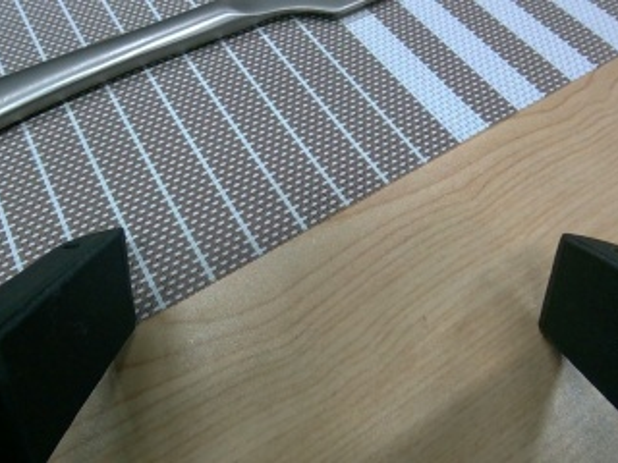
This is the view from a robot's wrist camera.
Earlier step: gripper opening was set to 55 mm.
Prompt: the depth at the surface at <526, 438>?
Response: around 8.7 centimetres

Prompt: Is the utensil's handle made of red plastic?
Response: No, it's silvery metal.

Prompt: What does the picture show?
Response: A gripper's view of a wooden surface and a striped woven mat with a metal utensil on it.

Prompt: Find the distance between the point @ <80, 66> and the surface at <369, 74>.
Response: around 8.6 centimetres

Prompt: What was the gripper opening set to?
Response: 55 mm

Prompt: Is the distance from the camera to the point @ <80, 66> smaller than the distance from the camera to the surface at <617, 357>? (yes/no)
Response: no

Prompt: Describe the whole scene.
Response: A woven placemat with brown and pale stripes lies on a light wooden surface. A metal utensil rests on the mat at the top, with its far end cut off by the frame. Two dark gripper fingers show at the left and right edges.

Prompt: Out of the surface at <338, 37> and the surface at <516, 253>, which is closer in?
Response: the surface at <516, 253>

